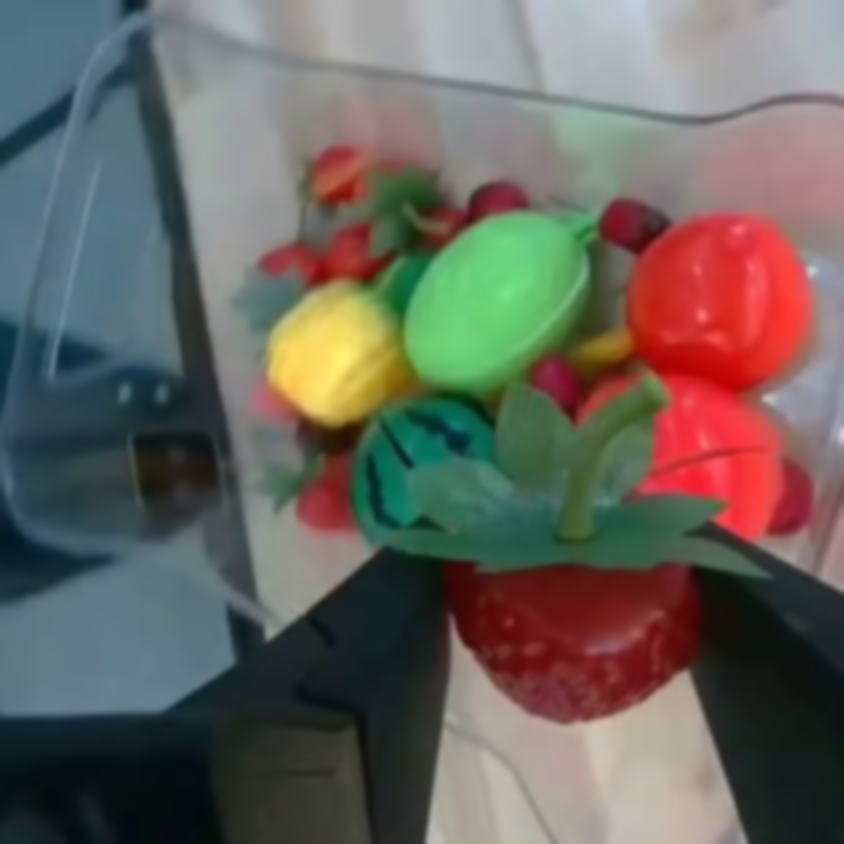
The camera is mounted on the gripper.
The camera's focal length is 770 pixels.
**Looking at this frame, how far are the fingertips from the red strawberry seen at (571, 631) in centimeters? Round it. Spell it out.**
Two centimetres

